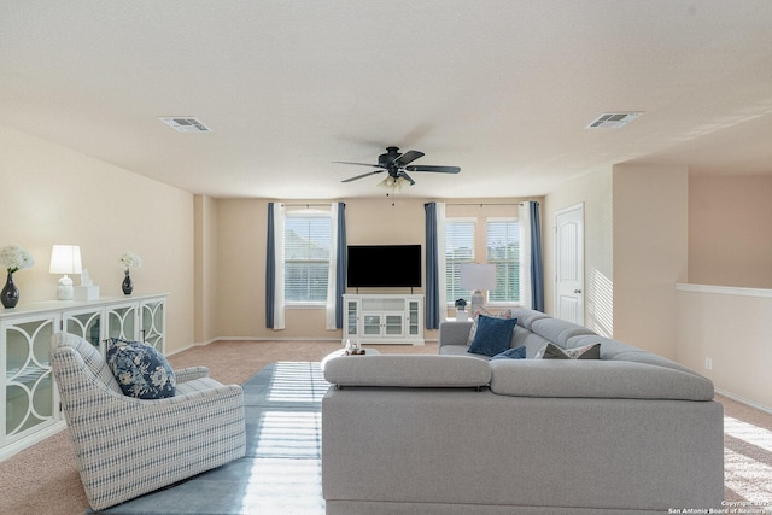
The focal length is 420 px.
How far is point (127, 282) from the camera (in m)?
4.58
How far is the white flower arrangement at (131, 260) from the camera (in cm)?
472.3
